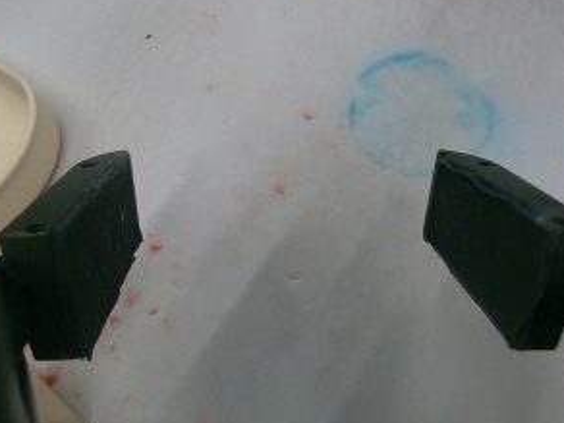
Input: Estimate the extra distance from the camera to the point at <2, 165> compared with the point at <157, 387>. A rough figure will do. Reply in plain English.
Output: Roughly 4 cm farther from the camera.
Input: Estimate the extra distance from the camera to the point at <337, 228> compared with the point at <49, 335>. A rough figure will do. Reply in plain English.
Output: Roughly 5 cm farther from the camera.
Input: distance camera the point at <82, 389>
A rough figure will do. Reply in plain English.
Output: Its depth is about 12 cm.
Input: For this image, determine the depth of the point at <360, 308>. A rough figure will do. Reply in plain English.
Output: I'd say 12 cm.
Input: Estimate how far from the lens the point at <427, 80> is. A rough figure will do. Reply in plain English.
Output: Approximately 14 cm.
